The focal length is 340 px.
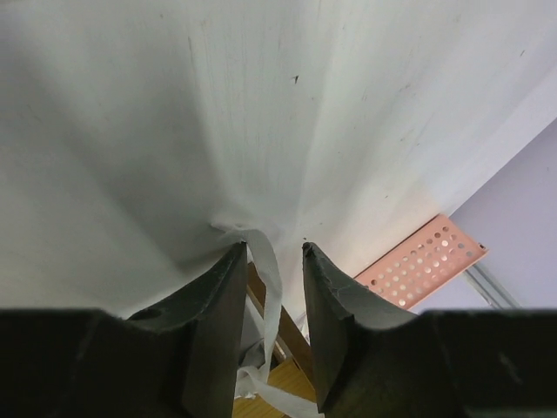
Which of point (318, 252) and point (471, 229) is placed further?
point (471, 229)

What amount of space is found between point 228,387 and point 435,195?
1.095ft

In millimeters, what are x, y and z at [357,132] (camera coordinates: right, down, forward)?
(30, -30, 131)

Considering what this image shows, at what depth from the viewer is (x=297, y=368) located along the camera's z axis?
15.9 centimetres

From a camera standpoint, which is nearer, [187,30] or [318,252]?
[187,30]

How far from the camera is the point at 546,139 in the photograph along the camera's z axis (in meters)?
0.479

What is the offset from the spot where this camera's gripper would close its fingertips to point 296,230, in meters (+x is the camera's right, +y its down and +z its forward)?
(0.011, -0.006, 0.031)

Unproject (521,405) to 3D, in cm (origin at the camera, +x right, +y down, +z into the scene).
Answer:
(2.1, 1.7, 2.9)

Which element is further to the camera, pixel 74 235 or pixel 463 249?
pixel 463 249

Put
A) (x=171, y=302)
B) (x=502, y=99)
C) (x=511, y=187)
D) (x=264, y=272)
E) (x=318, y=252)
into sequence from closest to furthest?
(x=171, y=302) → (x=318, y=252) → (x=264, y=272) → (x=502, y=99) → (x=511, y=187)

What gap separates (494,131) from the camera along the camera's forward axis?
28.0 cm

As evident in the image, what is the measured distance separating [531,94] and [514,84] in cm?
6.5

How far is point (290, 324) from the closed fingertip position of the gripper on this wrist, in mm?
41

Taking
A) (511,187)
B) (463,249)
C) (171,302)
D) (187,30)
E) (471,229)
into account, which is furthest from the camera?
(471,229)

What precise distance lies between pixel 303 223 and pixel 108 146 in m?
0.121

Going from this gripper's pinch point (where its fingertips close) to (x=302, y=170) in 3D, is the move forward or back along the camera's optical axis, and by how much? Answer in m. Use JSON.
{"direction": "back", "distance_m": 0.021}

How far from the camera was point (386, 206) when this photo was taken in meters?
0.264

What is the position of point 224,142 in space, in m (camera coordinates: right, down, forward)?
(-0.014, -0.018, 0.090)

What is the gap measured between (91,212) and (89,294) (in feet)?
0.140

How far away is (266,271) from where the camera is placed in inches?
6.10

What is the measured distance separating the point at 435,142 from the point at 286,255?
0.113 meters

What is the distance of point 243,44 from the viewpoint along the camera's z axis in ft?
0.227

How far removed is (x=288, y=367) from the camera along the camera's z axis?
0.524 feet

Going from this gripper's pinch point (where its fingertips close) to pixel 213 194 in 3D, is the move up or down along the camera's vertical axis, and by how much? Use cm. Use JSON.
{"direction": "up", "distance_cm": 2.2}

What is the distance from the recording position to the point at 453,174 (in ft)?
1.070

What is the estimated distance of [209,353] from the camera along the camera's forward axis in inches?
2.69

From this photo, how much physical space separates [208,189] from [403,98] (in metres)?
0.084
